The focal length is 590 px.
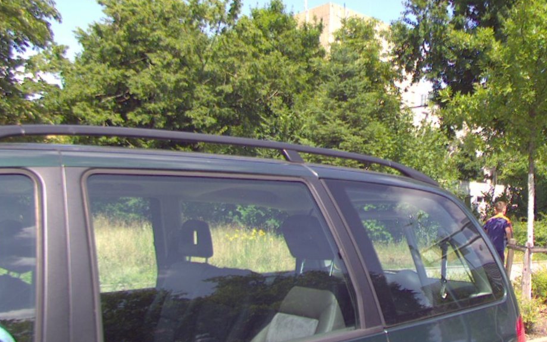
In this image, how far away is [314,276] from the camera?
11.8 ft

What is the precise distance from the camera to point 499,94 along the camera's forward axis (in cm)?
878

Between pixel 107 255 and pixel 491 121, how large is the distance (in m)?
8.17

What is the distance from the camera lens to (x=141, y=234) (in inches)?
64.7

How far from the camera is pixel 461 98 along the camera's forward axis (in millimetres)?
8495

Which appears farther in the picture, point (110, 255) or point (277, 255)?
point (277, 255)

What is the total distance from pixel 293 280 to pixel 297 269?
0.34ft

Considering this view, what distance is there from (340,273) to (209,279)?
82 centimetres

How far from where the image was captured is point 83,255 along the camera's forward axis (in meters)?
1.79

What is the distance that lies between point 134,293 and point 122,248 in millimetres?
1592

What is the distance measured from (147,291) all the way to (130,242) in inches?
65.3

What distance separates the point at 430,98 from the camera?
29.9ft

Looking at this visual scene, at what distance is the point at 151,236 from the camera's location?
1671 mm

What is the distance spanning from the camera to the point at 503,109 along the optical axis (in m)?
8.57

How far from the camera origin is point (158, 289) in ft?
10.5

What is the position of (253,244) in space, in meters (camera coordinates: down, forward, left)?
(0.23, 1.86, 0.06)

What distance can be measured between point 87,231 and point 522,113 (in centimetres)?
805

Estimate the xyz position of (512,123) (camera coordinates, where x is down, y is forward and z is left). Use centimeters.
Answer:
(-70, 868, -360)

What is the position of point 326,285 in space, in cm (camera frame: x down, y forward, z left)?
(71, 373, -34)
